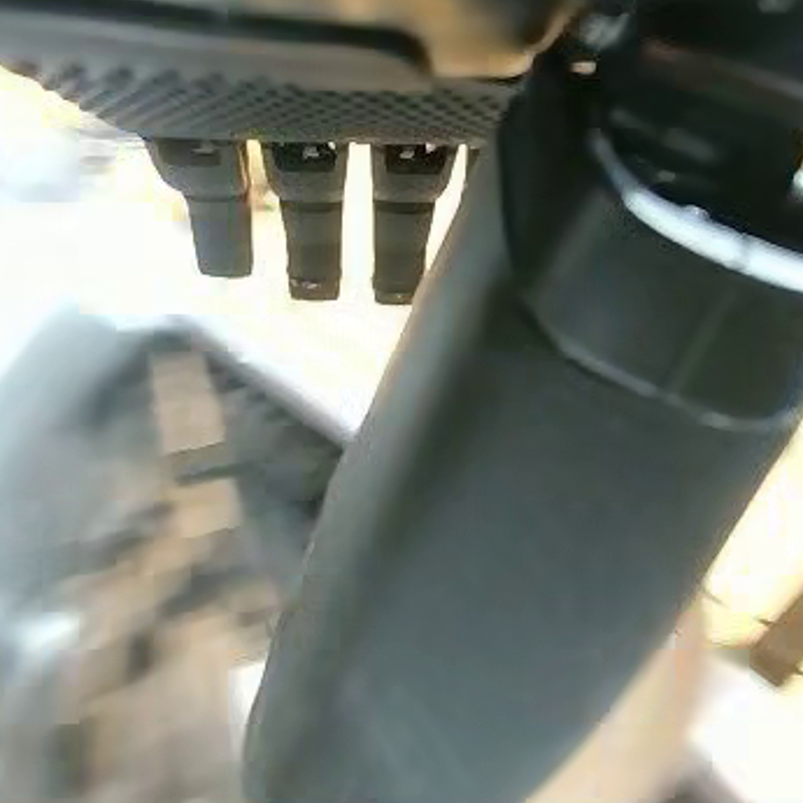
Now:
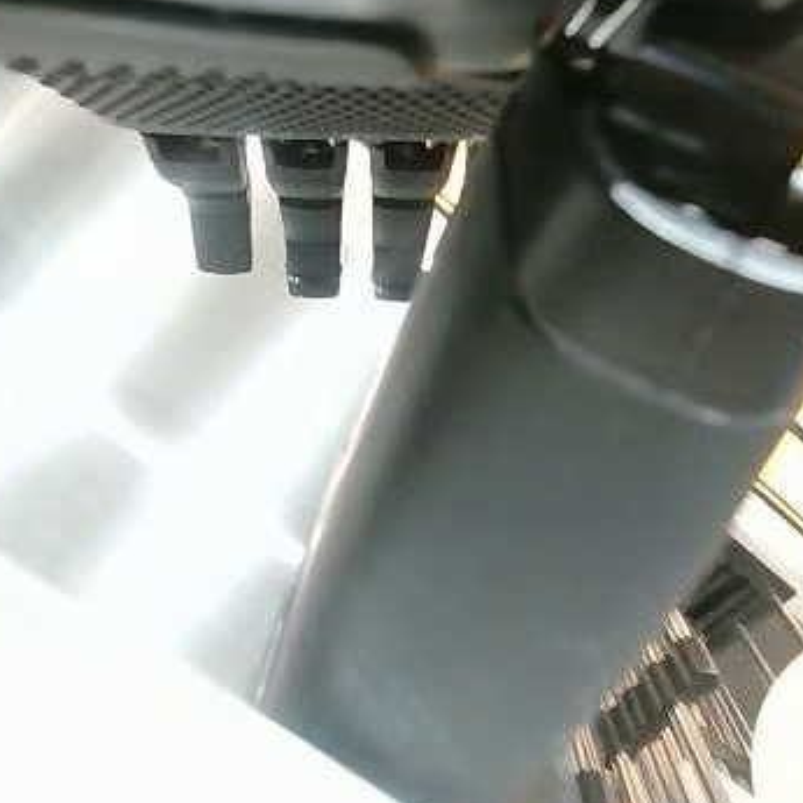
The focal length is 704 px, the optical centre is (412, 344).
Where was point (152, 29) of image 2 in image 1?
on the gripper
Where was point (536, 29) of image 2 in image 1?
on the gripper
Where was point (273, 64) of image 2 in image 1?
on the gripper
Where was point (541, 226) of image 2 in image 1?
on the gripper
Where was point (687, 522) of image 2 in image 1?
on the gripper
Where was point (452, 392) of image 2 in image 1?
on the gripper
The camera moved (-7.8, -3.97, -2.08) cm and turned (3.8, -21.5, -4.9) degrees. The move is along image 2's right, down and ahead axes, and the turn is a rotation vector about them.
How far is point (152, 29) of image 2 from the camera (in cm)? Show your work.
Same point in image 1: it moves with the camera, so can't triangulate
Depth by eye ≈ 5.5 cm
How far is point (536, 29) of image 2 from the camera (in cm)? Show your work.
Same point in image 1: it moves with the camera, so can't triangulate
Depth by eye ≈ 5.5 cm
